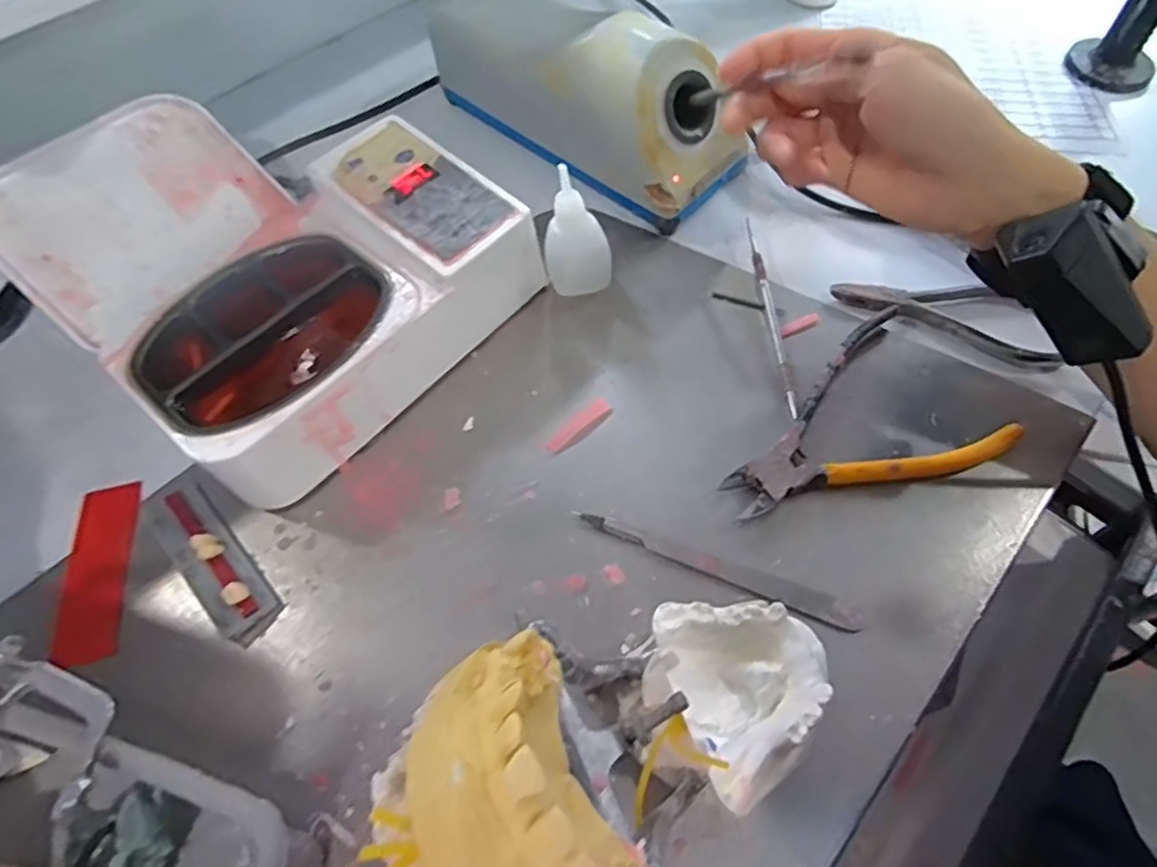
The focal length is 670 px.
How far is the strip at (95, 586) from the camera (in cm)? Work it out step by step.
Edges: (110, 487), (80, 666)
Real span parallel to the image plane ≈ 8.1 cm
Span in the image = √((110 − 80)² + (666 − 487)²) = 181 px
Distance = focal length × real span ÷ span in the image = 670 × 8.1 ÷ 181 = 30.0 cm
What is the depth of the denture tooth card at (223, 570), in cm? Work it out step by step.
Edges: (163, 488), (262, 634)
Real span parallel to the image plane ≈ 7.9 cm
Span in the image = √((262 − 163)² + (634 − 488)²) = 176 px
Distance = focal length × real span ÷ span in the image = 670 × 7.9 ÷ 176 = 30.1 cm
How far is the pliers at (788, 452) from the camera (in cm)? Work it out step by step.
Edges: (902, 308), (722, 488)
Real span parallel to the image plane ≈ 12.6 cm
Span in the image = √((902 − 722)² + (488 − 308)²) = 255 px
Distance = focal length × real span ÷ span in the image = 670 × 12.6 ÷ 255 = 33.1 cm
